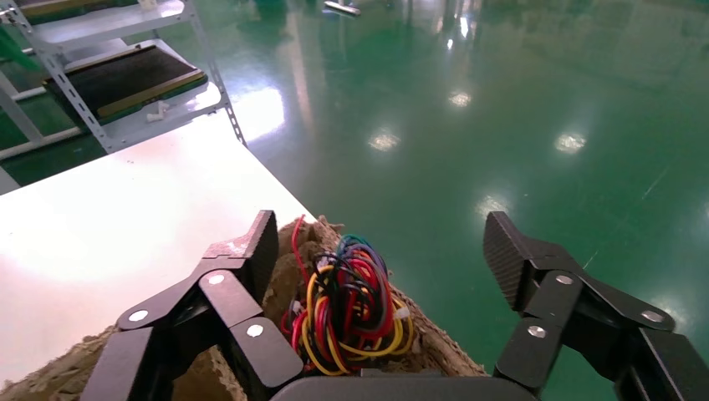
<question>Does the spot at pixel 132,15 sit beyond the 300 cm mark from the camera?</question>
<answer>nope</answer>
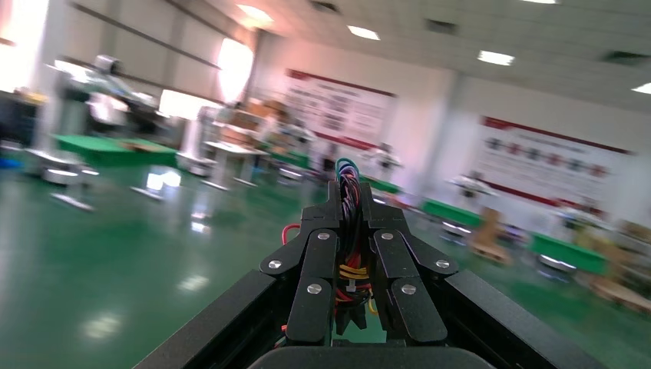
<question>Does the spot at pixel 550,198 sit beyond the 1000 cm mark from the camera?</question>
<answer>nope</answer>
